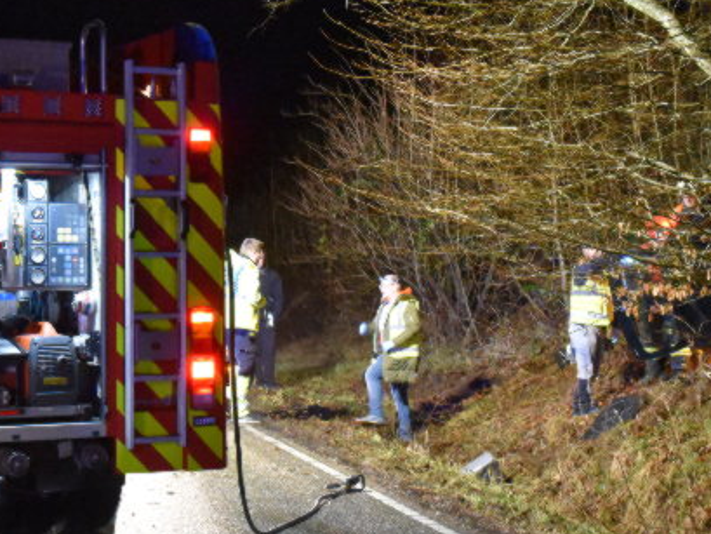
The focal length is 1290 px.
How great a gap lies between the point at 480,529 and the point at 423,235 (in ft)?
30.2

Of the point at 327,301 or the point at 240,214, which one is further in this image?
the point at 240,214

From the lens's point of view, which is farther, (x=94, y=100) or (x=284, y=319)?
(x=284, y=319)

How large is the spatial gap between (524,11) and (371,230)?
916 centimetres

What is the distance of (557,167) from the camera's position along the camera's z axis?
946cm

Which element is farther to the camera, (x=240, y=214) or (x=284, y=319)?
(x=240, y=214)

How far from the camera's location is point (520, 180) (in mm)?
10040

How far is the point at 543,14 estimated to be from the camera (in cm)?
963

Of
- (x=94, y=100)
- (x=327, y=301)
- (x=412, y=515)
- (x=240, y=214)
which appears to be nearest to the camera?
(x=94, y=100)

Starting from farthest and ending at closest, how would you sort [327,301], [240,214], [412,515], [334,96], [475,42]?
[240,214], [327,301], [334,96], [475,42], [412,515]

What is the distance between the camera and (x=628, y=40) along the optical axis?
368 inches

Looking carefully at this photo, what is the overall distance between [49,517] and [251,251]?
5.90 m

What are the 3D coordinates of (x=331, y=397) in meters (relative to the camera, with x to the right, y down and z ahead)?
(-0.31, 1.64, 16.35)

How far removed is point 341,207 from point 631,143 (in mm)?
7856

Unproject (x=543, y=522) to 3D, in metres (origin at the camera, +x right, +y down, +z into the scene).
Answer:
(1.24, 1.69, 8.64)

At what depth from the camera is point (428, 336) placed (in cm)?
1814

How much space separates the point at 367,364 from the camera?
724 inches

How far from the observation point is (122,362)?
22.9 ft

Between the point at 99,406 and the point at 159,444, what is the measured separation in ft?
1.38

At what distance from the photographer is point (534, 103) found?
10.6m

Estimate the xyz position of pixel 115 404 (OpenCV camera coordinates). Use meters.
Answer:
(-1.30, 0.74, 6.99)

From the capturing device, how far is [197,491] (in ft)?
31.5

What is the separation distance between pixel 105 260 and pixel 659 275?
403 centimetres
